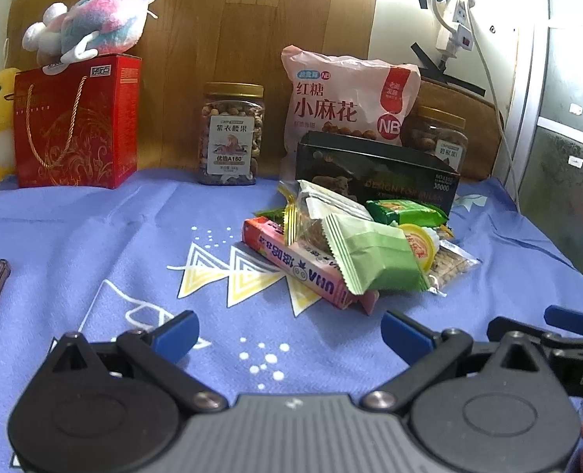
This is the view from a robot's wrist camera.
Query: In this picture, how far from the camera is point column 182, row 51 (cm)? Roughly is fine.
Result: approximately 40 cm
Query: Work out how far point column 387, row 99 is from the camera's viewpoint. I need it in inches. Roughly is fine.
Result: approximately 17 in
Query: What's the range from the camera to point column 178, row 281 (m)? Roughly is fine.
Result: approximately 0.21 m
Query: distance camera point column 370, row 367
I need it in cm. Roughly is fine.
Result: approximately 16 cm
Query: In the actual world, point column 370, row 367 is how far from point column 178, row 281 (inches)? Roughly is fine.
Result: approximately 6 in
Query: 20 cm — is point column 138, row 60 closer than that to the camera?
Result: nope
